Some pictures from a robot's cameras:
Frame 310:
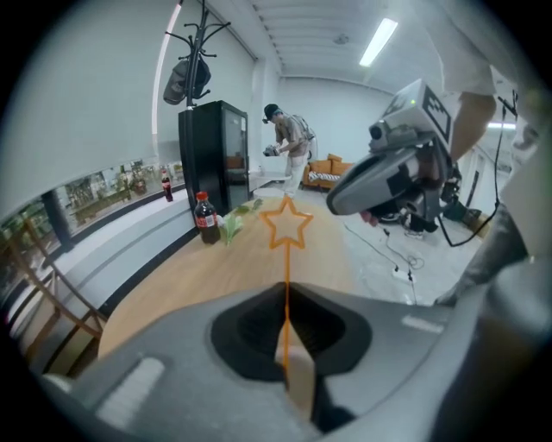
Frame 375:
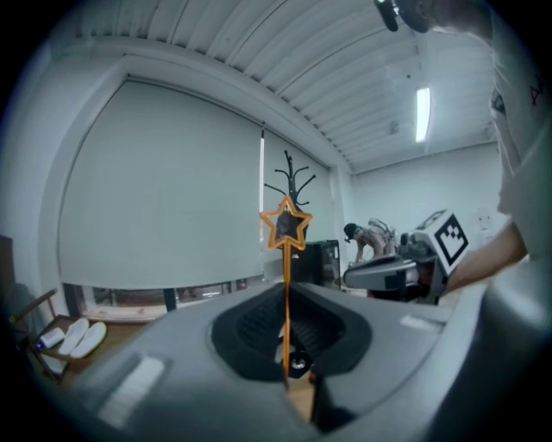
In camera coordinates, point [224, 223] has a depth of 1.031 m.
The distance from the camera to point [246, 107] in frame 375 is 1.209 m.
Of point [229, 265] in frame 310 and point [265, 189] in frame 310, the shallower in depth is point [229, 265] in frame 310.
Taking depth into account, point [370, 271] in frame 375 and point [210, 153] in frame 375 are 1.296 m apart.
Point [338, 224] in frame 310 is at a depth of 0.554 m.
